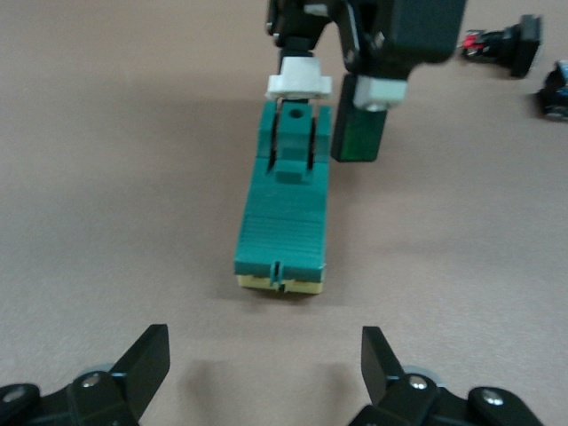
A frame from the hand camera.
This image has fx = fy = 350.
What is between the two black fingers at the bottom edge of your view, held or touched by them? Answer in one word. Nothing
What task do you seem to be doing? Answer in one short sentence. I seem to be getting ready to handle the teal part in front of me.
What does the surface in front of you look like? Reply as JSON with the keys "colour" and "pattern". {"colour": "beige-grey", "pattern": "plain"}
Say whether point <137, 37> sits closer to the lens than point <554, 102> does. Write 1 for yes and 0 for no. 0
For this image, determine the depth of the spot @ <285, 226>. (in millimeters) ~169 millimetres.
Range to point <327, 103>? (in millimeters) ~278 millimetres.
